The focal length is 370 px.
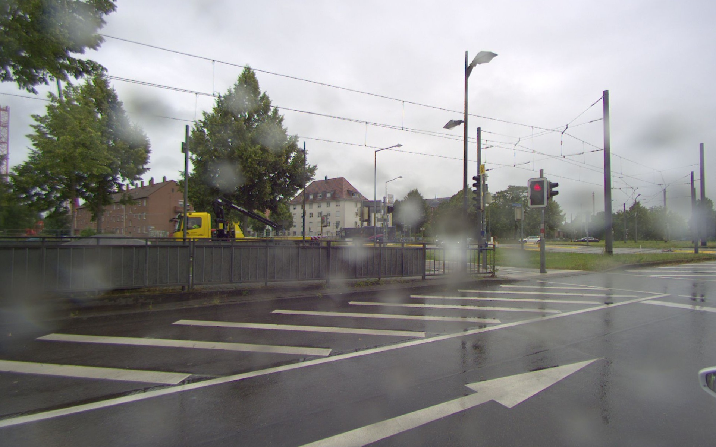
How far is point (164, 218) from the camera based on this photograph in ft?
254

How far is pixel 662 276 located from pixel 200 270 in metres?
12.8

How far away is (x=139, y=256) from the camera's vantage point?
6.43 m

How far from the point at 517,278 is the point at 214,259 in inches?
326

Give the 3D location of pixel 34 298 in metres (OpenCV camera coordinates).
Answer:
(-5.01, 1.06, 5.64)

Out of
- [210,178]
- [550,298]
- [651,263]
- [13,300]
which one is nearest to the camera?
[13,300]

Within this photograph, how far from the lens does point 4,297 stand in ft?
18.3

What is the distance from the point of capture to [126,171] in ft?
83.7

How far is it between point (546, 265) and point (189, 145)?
26585mm

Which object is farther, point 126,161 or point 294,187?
point 294,187

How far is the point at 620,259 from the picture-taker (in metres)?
14.5

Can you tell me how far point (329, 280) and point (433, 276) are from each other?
322 cm

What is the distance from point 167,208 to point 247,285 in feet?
265

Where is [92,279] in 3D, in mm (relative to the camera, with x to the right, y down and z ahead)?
(-4453, 851, 6087)

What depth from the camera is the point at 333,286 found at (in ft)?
27.1

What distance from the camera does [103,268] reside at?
6.16 m

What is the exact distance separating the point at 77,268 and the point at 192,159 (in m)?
28.2

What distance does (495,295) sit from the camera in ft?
26.2

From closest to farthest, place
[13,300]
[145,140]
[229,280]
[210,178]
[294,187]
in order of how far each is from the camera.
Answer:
[13,300], [229,280], [145,140], [210,178], [294,187]

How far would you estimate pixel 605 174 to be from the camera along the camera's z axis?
1939 cm

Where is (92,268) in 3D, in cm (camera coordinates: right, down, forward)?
(-445, 66, 609)

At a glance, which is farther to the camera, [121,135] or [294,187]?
[294,187]

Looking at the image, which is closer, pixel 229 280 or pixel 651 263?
pixel 229 280
